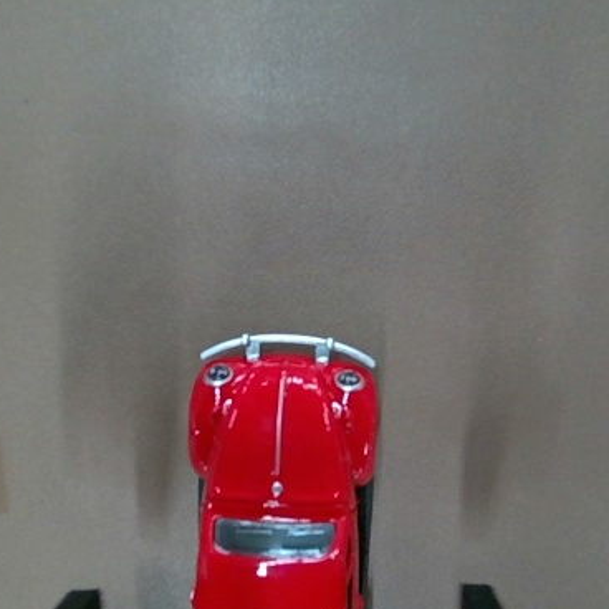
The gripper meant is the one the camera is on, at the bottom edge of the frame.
> Determine how far the end effector tips are from the red beetle toy at x=277, y=560.
0.033 m.
